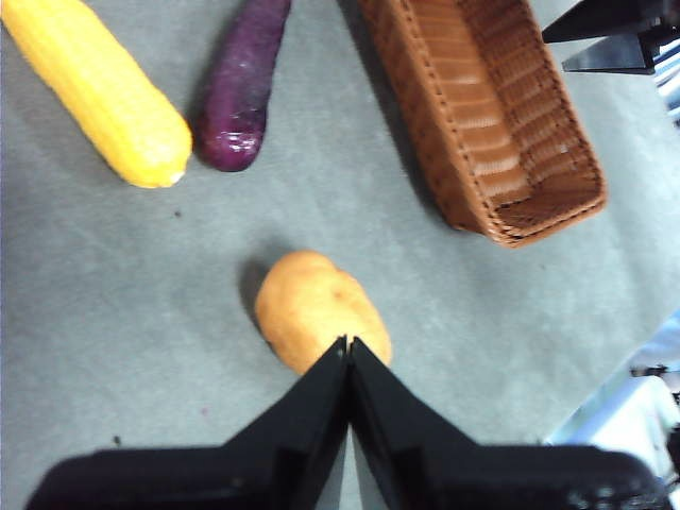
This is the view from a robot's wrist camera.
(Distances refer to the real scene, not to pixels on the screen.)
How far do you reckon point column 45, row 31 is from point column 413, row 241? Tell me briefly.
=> ~26.5 cm
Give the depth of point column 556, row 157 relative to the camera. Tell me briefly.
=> Point column 556, row 157 sits about 47.7 cm away.
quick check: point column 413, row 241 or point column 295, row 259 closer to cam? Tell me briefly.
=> Closer: point column 295, row 259
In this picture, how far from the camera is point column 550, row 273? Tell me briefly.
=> Maybe 47.2 cm.
